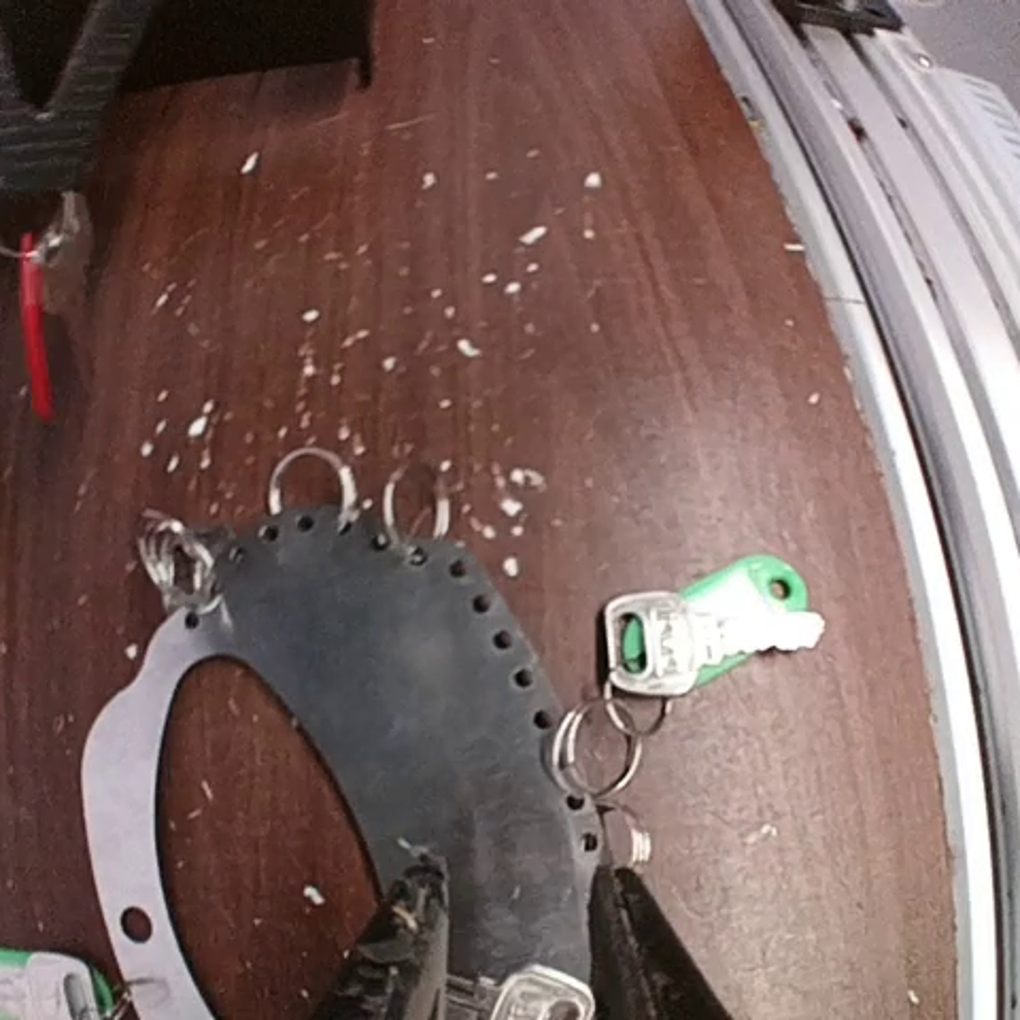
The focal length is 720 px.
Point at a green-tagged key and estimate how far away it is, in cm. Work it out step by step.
Position in the image: (672, 642)
Endpoints: (695, 582), (723, 672)
Apparent span = sqrt((723 - 695)^2 + (672 - 582)^2) = 94 px
True span ≈ 2.2 cm
Distance from the camera = focal length * true span / apparent span = 720 * 2.2 / 94 = 16.9 cm
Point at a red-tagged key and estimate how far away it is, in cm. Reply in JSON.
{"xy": [30, 270], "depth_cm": 11.3}
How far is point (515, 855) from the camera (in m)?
0.14
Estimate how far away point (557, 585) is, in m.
0.17
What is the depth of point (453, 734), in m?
0.15
